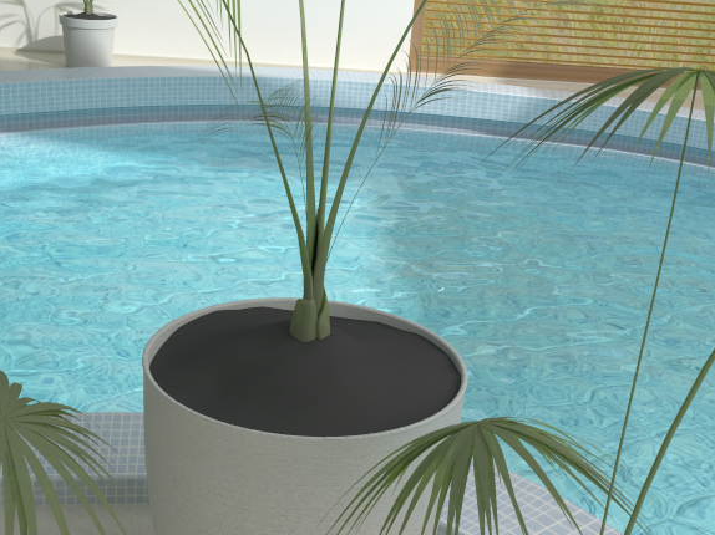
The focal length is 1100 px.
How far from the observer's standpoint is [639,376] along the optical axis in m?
4.47

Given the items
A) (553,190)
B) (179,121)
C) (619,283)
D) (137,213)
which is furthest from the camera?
(179,121)

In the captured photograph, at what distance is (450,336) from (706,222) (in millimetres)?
2642

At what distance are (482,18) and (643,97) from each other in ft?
52.3

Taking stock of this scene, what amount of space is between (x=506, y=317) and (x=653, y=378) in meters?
0.75

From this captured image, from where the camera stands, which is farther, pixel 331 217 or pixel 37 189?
pixel 37 189

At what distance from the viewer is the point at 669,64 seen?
1534 cm

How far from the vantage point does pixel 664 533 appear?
340 centimetres

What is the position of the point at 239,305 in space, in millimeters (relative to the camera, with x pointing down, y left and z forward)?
(87, 268, 2517)

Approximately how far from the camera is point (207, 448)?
6.61ft

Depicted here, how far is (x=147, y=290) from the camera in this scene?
16.1 feet

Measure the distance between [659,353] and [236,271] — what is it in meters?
1.96

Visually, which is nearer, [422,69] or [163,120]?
[163,120]

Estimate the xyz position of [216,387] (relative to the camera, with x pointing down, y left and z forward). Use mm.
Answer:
(233, 273, 2138)

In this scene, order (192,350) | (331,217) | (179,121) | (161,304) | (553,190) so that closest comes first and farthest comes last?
(331,217)
(192,350)
(161,304)
(553,190)
(179,121)

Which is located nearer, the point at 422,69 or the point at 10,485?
the point at 10,485

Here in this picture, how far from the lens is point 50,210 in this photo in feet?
19.1

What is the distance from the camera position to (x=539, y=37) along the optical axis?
1633 cm

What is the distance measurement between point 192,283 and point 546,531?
2652mm

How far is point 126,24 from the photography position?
8.51 metres

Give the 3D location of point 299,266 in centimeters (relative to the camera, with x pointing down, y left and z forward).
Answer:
(0, 28, 533)

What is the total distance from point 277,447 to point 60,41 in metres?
7.16

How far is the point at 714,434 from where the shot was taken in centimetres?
404
